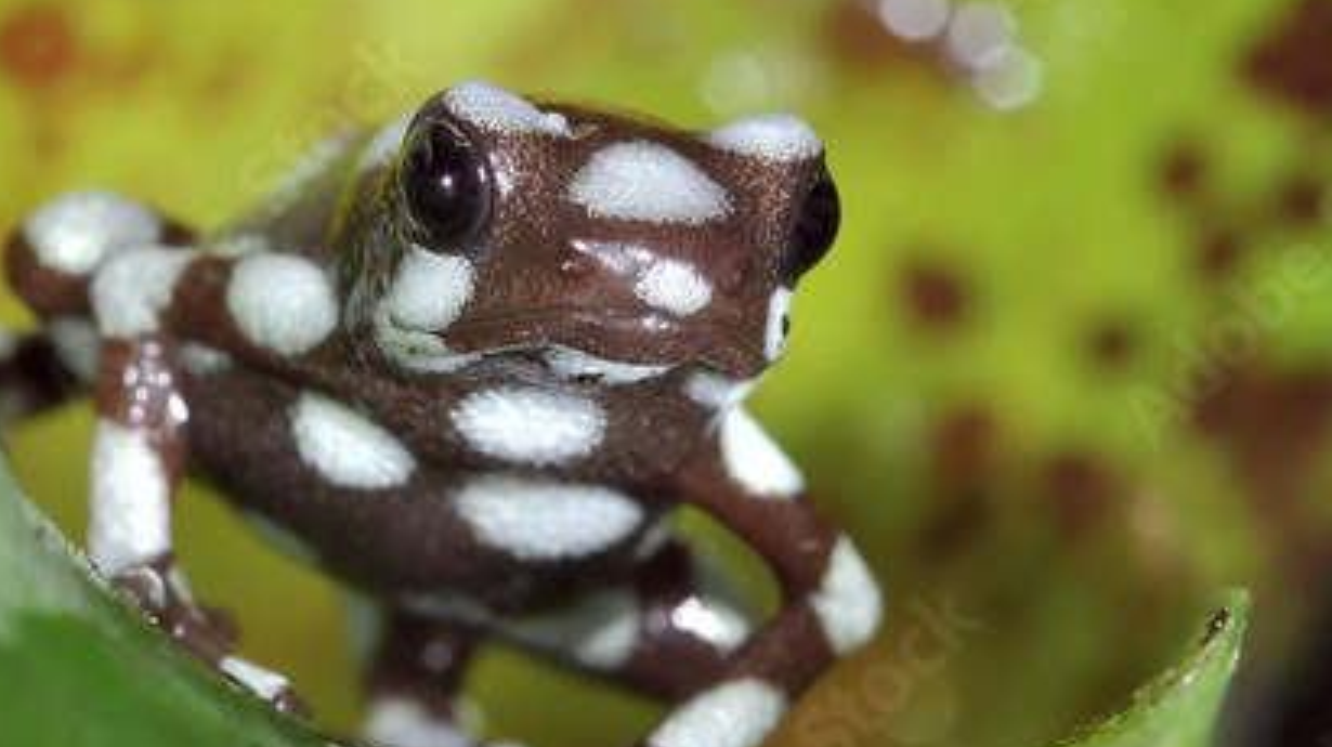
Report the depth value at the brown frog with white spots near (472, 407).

Close to 2.2 inches.

